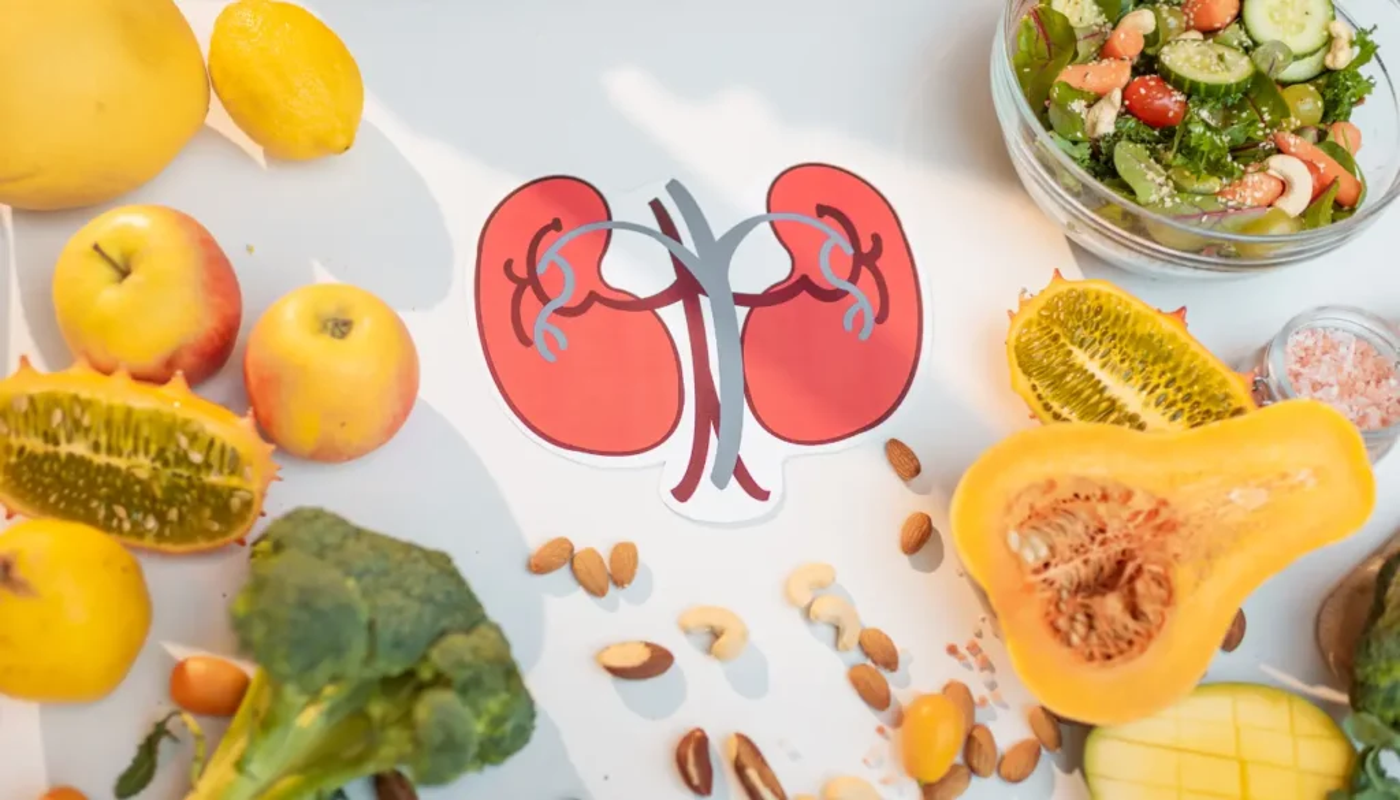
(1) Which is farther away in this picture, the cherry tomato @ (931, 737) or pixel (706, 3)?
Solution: Pixel (706, 3) sits farther back.
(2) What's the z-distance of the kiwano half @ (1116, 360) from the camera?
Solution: Looks like 57.6 cm.
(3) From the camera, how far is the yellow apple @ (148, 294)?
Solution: About 51.1 cm from the camera.
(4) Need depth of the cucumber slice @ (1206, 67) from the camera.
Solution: Maybe 60.5 cm.
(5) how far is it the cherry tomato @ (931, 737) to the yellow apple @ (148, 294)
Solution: ~32.7 cm
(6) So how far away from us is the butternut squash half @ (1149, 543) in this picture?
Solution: It's about 54.1 cm away.
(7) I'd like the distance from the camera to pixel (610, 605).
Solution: The depth is 54.6 cm.
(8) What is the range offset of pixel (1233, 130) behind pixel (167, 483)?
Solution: It's 9.4 cm deeper.
